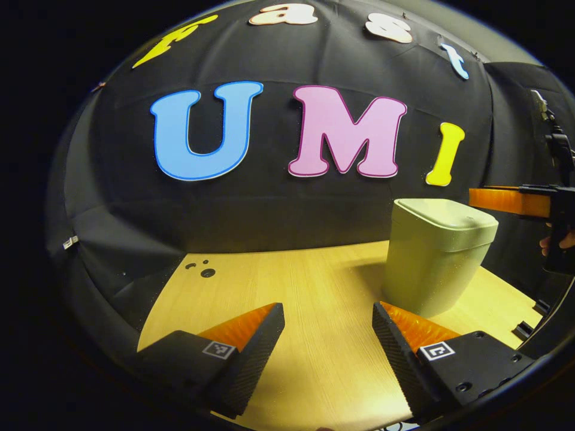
point x=439, y=305 camera range: 29 cm.
distance point x=429, y=311 to point x=344, y=225: 41 cm.
point x=386, y=135 observed depth: 48 cm.
range to point x=429, y=311: 30 cm.
depth reading for point x=273, y=309: 14 cm.
point x=344, y=225 range from camera: 63 cm.
